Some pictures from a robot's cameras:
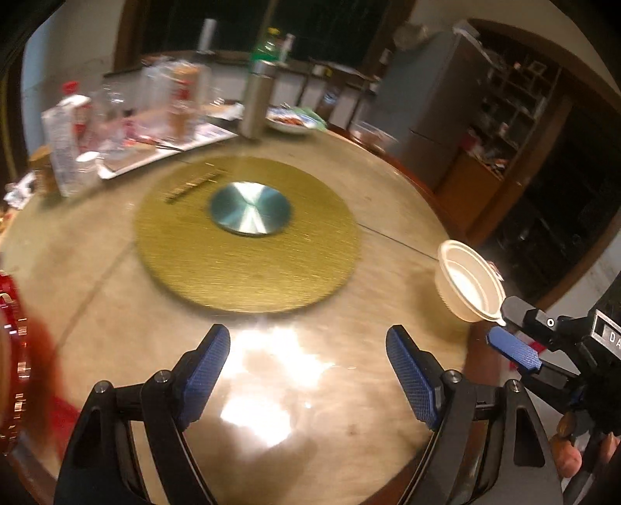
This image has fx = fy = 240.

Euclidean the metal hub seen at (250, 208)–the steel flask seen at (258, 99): 29 centimetres.
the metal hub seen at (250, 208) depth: 31 centimetres.
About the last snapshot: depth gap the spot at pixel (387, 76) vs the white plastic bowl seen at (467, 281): 93 centimetres.
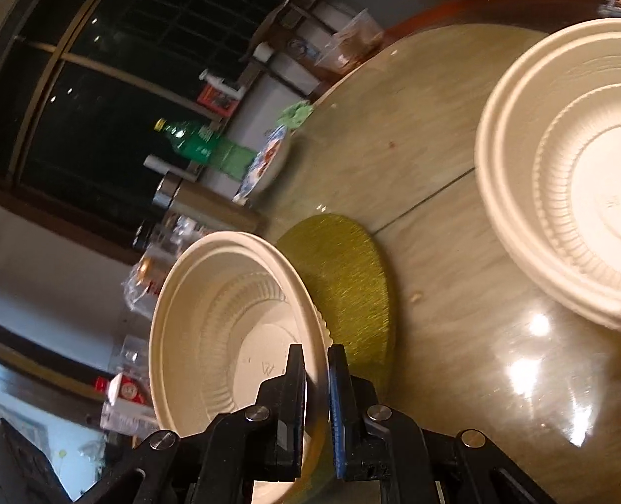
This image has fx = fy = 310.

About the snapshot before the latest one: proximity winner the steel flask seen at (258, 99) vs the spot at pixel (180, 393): The spot at pixel (180, 393).
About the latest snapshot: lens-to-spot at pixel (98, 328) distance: 155 centimetres.
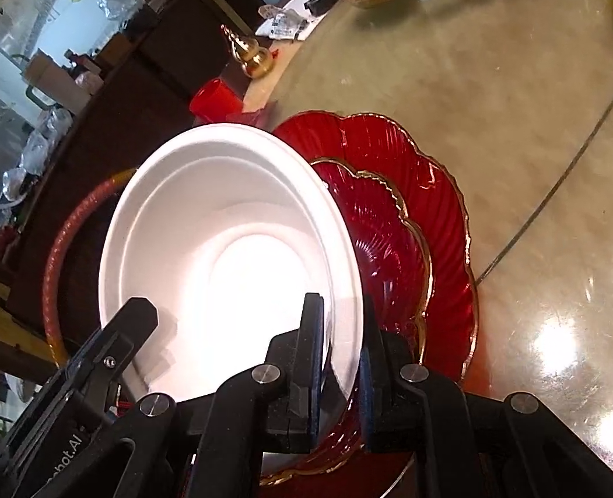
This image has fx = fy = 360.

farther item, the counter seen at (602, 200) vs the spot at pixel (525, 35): The spot at pixel (525, 35).
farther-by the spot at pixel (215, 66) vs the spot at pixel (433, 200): 109 centimetres.
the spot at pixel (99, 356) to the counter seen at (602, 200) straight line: 25 centimetres.
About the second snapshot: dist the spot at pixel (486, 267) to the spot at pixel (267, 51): 152 centimetres.
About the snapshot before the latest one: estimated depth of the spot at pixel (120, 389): 46 centimetres.
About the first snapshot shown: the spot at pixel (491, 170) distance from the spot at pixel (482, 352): 178 centimetres.
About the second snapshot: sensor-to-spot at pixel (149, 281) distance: 50 centimetres.
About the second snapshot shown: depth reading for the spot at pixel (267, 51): 127 centimetres.
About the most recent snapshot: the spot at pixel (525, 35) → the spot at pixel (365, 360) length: 27 centimetres.
